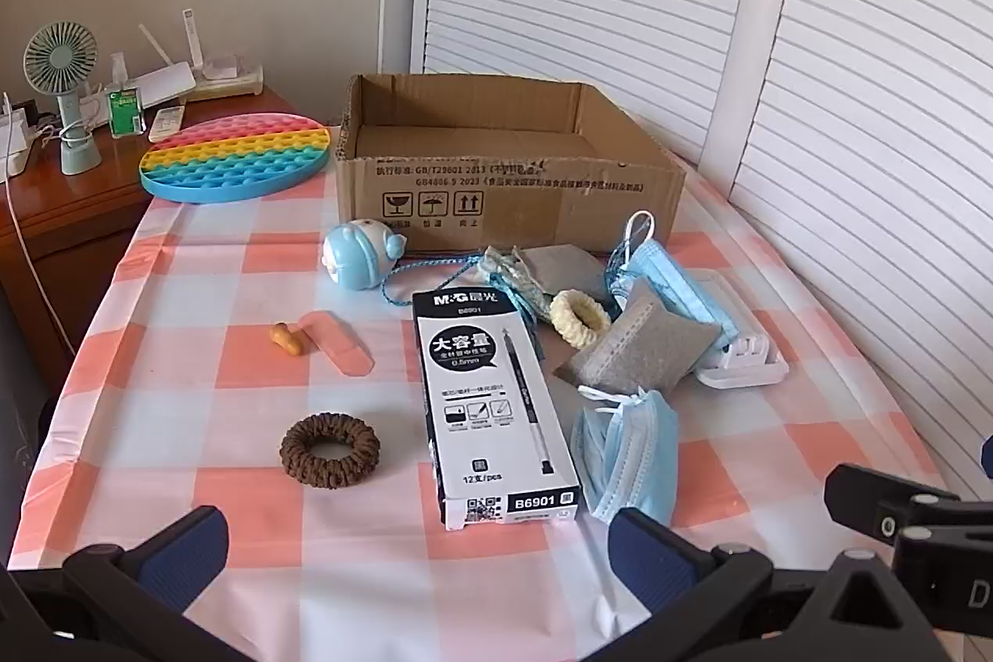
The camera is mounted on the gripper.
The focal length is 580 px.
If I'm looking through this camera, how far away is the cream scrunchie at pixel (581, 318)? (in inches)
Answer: 14.1 inches or so.
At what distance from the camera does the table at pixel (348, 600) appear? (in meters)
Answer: Estimated at 0.232 meters.
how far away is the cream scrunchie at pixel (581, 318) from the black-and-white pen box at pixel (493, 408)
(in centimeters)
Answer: About 11.0 centimeters, straight-line.
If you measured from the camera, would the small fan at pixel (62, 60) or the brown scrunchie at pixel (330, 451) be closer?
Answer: Going with the brown scrunchie.
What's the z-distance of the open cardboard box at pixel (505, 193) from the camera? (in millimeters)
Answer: Roughly 387 millimeters.
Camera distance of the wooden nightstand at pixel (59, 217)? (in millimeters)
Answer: Looks like 593 millimeters.
